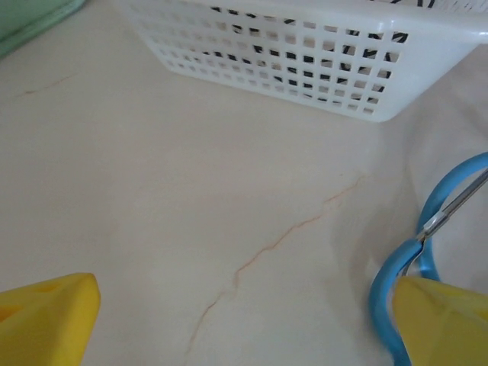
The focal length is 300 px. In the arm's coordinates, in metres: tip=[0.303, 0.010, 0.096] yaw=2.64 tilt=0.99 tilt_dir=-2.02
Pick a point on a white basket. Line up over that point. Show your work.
White basket: pixel (358, 59)
Spot straight below the gripper: (258, 317)
Error right in the picture ≈ 0.056 m
Error up in the picture ≈ 0.110 m
Picture right, in the arm's axes = (cos(yaw), sin(yaw)) = (cos(2.64), sin(2.64)) = (-0.877, 0.481)
Picture up, in the arm's axes = (-sin(yaw), cos(yaw)) = (-0.481, -0.877)
Move = error right · picture right + error up · picture up = 0.056 · (-0.877, 0.481) + 0.110 · (-0.481, -0.877) = (-0.102, -0.070) m
Goal = tip + move = (0.303, 0.010) + (-0.102, -0.070) = (0.201, -0.060) m
Length of the move = √((-0.102)² + (-0.070)²) = 0.124 m
Lined up before the move (within 0.02 m)? 0.124 ≥ 0.02, so no
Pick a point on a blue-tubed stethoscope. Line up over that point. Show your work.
Blue-tubed stethoscope: pixel (415, 249)
Spot straight below the gripper: (258, 317)
Error right in the picture ≈ 0.087 m
Error up in the picture ≈ 0.032 m
Picture right, in the arm's axes = (cos(yaw), sin(yaw)) = (cos(2.64), sin(2.64)) = (-0.877, 0.481)
Picture up, in the arm's axes = (-sin(yaw), cos(yaw)) = (-0.481, -0.877)
Move = error right · picture right + error up · picture up = 0.087 · (-0.877, 0.481) + 0.032 · (-0.481, -0.877) = (-0.092, 0.014) m
Goal = tip + move = (0.303, 0.010) + (-0.092, 0.014) = (0.211, 0.024) m
Length of the move = √((-0.092)² + 0.014²) = 0.093 m
Lined up before the move (within 0.02 m)? 0.093 ≥ 0.02, so no
